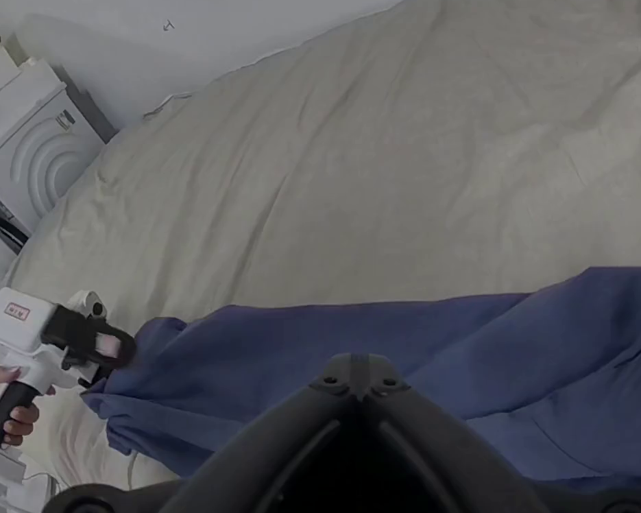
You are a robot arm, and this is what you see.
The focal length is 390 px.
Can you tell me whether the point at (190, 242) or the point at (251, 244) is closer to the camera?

The point at (251, 244) is closest.

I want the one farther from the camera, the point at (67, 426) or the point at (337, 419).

The point at (67, 426) is deeper.

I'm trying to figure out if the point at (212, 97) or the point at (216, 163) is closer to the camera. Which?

The point at (216, 163), by the look of it.

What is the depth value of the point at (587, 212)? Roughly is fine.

Somewhere near 265 mm.

